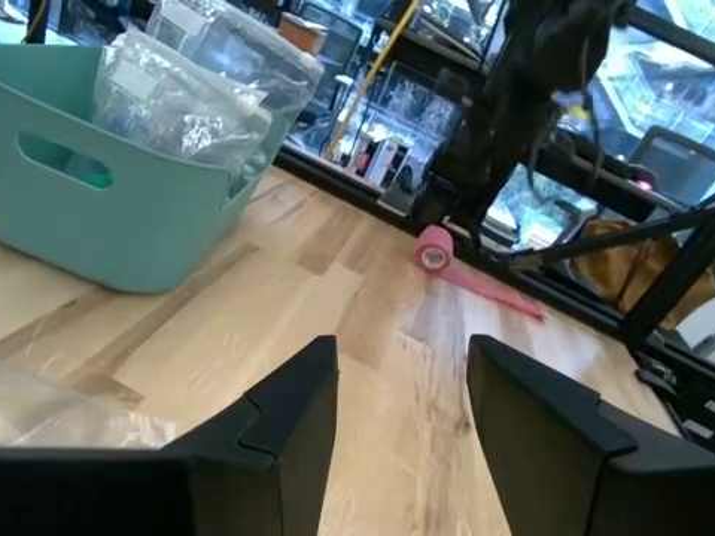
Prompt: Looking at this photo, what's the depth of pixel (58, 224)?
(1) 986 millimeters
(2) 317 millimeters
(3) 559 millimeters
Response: 2

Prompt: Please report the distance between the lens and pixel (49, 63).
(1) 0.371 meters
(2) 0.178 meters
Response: 1

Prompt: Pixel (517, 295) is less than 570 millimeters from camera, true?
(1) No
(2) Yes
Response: 1

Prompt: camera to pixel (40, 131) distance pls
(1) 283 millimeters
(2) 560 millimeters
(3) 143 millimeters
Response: 1

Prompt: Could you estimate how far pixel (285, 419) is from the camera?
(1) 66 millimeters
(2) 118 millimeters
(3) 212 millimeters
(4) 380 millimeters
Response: 1

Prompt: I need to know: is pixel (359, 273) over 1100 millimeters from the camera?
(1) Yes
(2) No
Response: 2

